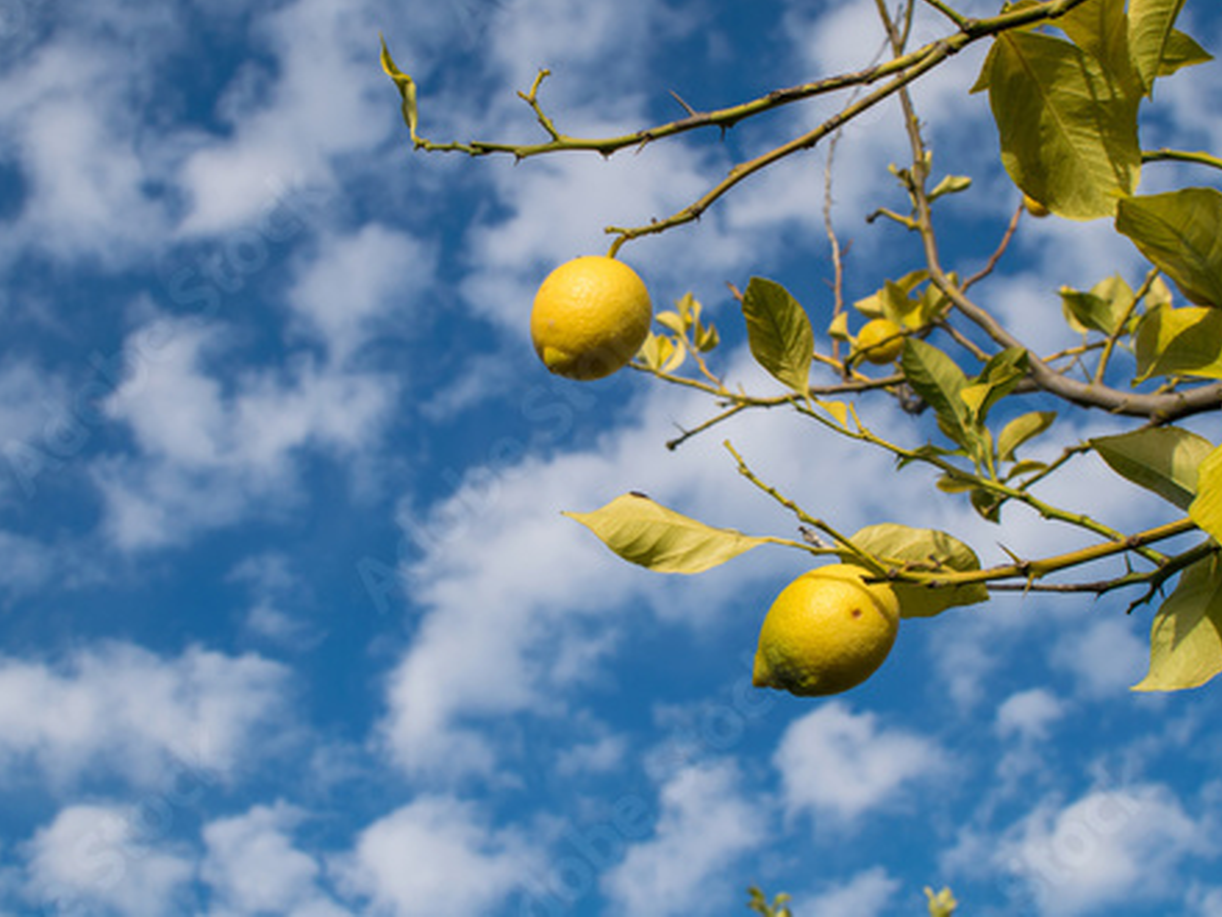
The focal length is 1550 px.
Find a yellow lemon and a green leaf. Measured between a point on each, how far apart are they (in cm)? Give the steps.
Yellow lemon: pixel (826, 632), depth ≈ 72.9 cm
Green leaf: pixel (662, 534), depth ≈ 73.2 cm
Offset in the image plane ≈ 9.0 cm
Depth offset = 73.2 - 72.9 = 0.3 cm
Total distance = √(offset in the image plane² + depth offset²) = √(9.0² + 0.3²) = 9.0 cm
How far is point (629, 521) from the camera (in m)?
0.728
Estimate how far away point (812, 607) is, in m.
0.735
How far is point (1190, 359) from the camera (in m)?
0.640
